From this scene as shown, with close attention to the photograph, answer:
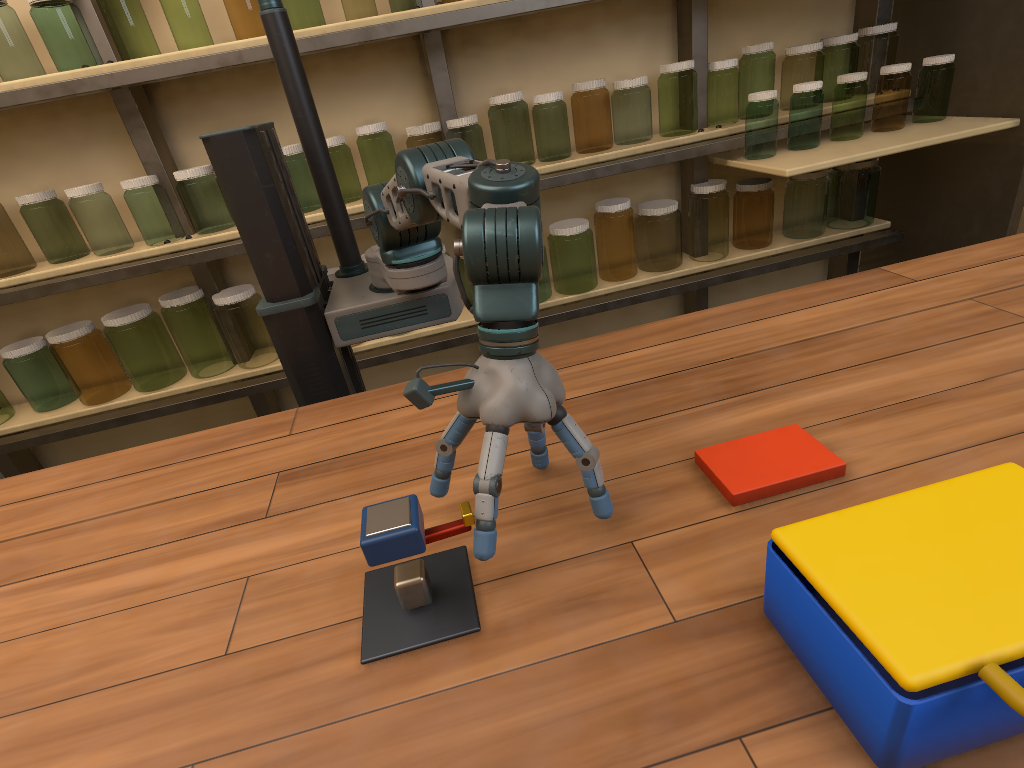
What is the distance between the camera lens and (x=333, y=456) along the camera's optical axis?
31.73 inches

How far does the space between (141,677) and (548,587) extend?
0.39 meters

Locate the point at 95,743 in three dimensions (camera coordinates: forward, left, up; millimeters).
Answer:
(474, 353, -304)

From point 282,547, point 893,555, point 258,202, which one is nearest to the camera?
point 893,555

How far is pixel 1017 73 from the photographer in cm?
174.2

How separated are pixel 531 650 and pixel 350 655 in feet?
0.55

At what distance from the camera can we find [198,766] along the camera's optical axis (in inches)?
17.40

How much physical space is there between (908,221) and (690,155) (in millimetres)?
1054

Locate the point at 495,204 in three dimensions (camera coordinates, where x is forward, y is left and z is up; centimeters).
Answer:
(53.5, 1.6, 17.2)

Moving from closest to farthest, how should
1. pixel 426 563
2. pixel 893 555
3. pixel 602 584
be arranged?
1. pixel 893 555
2. pixel 602 584
3. pixel 426 563

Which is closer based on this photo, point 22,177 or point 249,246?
point 249,246

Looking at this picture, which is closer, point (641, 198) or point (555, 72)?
point (555, 72)

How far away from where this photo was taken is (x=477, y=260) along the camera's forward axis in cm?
49.5

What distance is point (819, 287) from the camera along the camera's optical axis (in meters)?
1.03

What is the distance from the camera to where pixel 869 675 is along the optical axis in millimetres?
346

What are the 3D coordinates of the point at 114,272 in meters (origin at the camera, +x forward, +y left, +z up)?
(1.729, 1.227, 0.344)

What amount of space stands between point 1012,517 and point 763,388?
38.0cm

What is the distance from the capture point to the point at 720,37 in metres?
2.03

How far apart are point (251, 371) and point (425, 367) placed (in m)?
1.74

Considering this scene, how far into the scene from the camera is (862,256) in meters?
2.54

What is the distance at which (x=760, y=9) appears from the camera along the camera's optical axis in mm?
2012

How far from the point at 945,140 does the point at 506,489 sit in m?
1.95

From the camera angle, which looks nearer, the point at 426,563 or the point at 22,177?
the point at 426,563
